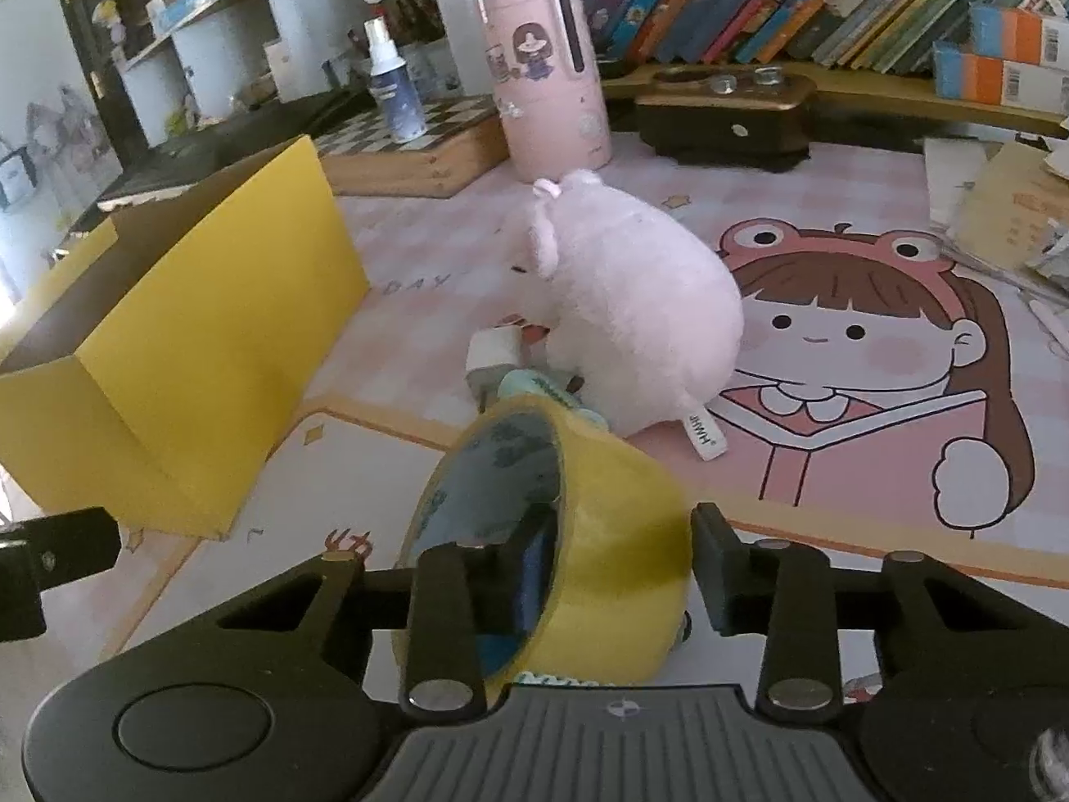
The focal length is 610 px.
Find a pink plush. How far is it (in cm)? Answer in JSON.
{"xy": [643, 310], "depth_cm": 21.5}
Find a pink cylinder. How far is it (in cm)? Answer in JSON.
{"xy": [534, 24], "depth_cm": 38.5}
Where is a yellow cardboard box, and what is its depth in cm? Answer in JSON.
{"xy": [148, 376], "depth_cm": 20.4}
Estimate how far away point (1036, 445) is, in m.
0.21
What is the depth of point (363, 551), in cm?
22.9
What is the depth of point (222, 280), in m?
0.25
